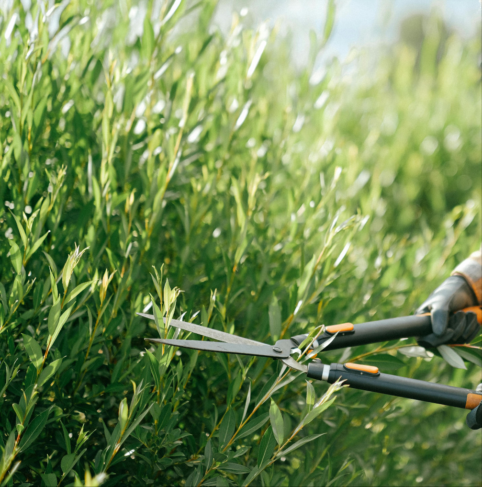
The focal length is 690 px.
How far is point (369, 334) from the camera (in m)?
1.260
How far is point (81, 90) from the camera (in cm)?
149.9
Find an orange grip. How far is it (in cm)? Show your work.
Pixel: (362, 368)
Edge pixels: (343, 364), (377, 370)
Size in the image = √((377 − 343)² + (370 − 364)²) = 35 px
Actual size ≈ 5.8 cm
Depth = focal length × actual size ÷ size in the image = 690 × 5.8 ÷ 35 = 114.3 cm
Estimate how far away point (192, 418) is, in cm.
132.7
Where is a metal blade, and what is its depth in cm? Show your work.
Pixel: (229, 347)
Edge pixels: (145, 338), (288, 353)
Size in the image = √((288 − 145)² + (353 − 338)²) = 144 px
Actual size ≈ 23.3 cm
Depth = focal length × actual size ÷ size in the image = 690 × 23.3 ÷ 144 = 111.6 cm
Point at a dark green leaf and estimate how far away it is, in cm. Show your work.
Pixel: (33, 430)
Edge pixels: (19, 450), (49, 407)
Size in the image = √((49 − 19)² + (450 − 407)²) = 52 px
Actual size ≈ 7.9 cm
Depth = focal length × actual size ÷ size in the image = 690 × 7.9 ÷ 52 = 104.8 cm
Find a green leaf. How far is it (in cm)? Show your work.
Pixel: (299, 444)
Edge pixels: (276, 456), (325, 433)
Size in the image = √((325 − 276)² + (456 − 433)²) = 54 px
Actual size ≈ 8.0 cm
Depth = focal length × actual size ÷ size in the image = 690 × 8.0 ÷ 54 = 102.2 cm
